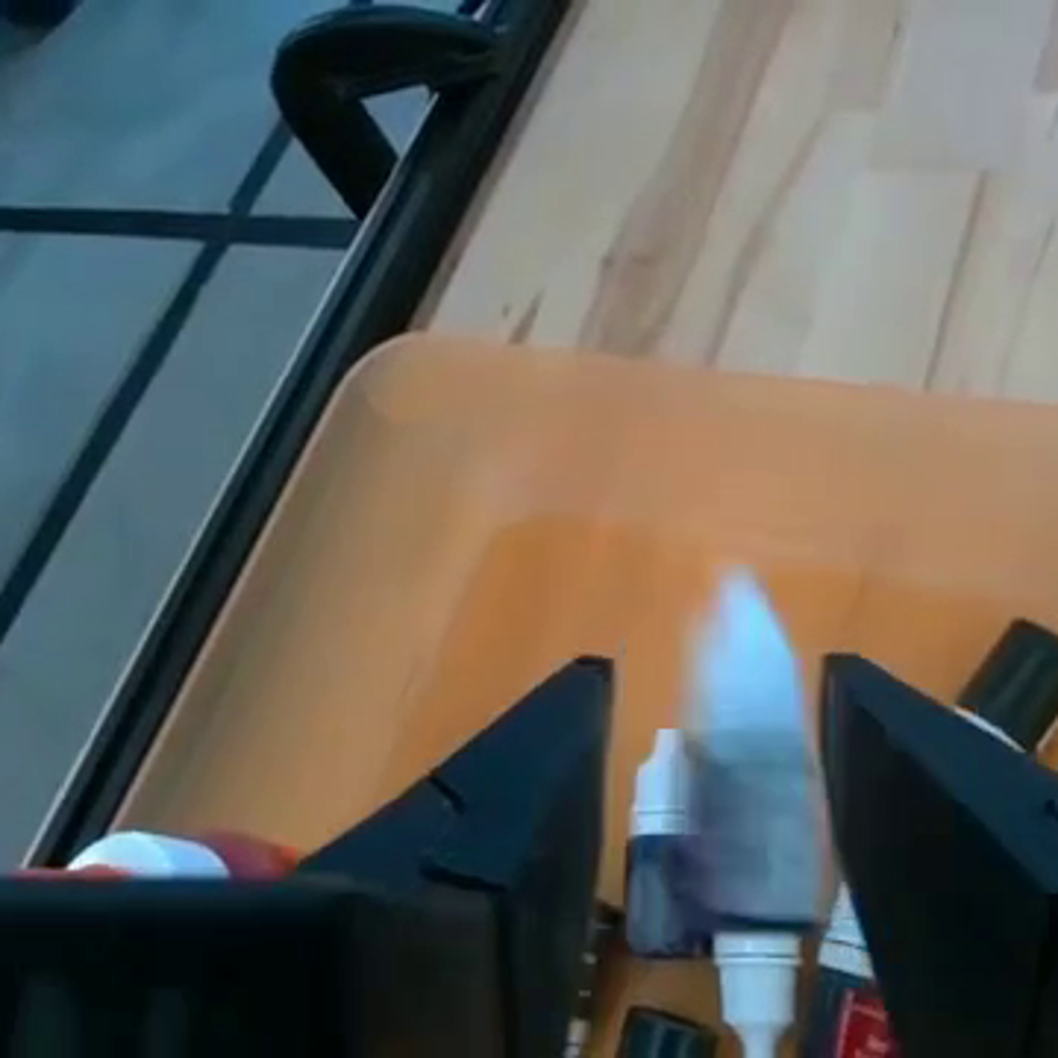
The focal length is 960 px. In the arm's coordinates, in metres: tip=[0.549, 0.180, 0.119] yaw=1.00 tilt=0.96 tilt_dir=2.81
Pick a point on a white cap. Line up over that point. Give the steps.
White cap: at (753, 956)
Spot straight below the gripper: (856, 898)
Error right in the picture ≈ -0.019 m
Error up in the picture ≈ -0.012 m
Picture right, in the arm's axes = (cos(yaw), sin(yaw)) = (cos(1.00), sin(1.00)) = (0.540, 0.841)
Picture up, in the arm's axes = (-sin(yaw), cos(yaw)) = (-0.841, 0.540)
Move = error right * picture right + error up * picture up = -0.019 * (0.540, 0.841) + (-0.012) * (-0.841, 0.540) = (0.000, -0.022) m
Goal = tip + move = (0.549, 0.180) + (0.000, -0.022) = (0.549, 0.158) m
Distance to move = sqrt(0.000^2 + (-0.022)^2) = 0.022 m
Lined up to begin with (within 0.02 m)? 0.022 >= 0.02, so no
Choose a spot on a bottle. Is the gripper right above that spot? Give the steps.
Bottle: at (662, 924)
Spot straight below the gripper: (856, 898)
Error right in the picture ≈ -0.037 m
Error up in the picture ≈ -0.006 m
Picture right, in the arm's axes = (cos(yaw), sin(yaw)) = (cos(1.00), sin(1.00)) = (0.540, 0.841)
Picture up, in the arm's axes = (-sin(yaw), cos(yaw)) = (-0.841, 0.540)
Move = error right * picture right + error up * picture up = -0.037 * (0.540, 0.841) + (-0.006) * (-0.841, 0.540) = (-0.015, -0.034) m
Goal = tip + move = (0.549, 0.180) + (-0.015, -0.034) = (0.534, 0.146) m
Distance to move = sqrt((-0.015)^2 + (-0.034)^2) = 0.037 m
Lined up (within 0.02 m)? 0.037 >= 0.02, so no
